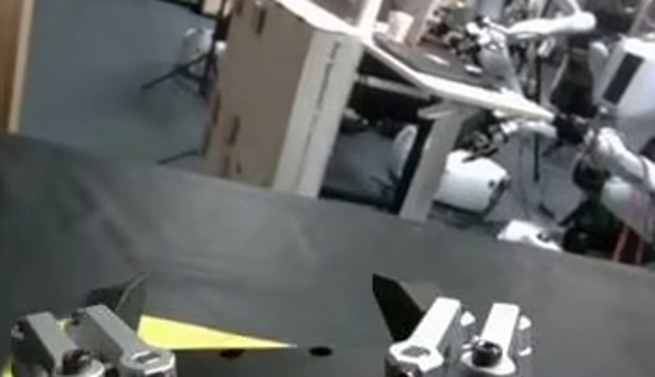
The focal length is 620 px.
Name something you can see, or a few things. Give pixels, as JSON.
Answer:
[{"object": "shirt", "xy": [202, 340]}]

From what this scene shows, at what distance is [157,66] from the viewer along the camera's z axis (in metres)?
3.885

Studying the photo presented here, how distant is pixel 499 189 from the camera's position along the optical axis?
316.5cm

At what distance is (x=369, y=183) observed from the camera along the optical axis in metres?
3.141

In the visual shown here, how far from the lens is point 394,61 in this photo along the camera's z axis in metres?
1.656

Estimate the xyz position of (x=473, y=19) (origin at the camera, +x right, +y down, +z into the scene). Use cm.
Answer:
(68.0, -80.4, 301.0)

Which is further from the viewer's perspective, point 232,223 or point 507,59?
point 507,59

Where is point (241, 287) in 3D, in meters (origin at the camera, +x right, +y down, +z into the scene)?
(-0.068, 0.076, 0.479)

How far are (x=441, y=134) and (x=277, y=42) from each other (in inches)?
20.80

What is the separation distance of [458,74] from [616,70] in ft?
2.532

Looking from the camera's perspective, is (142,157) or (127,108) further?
(127,108)

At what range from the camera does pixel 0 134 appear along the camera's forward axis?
1.840 ft

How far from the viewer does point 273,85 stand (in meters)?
1.405

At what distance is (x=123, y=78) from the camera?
3487 mm

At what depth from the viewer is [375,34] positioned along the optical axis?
1.929 m

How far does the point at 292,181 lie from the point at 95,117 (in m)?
1.843

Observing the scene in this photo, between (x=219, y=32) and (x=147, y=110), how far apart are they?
41.81 inches

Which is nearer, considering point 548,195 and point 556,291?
point 556,291
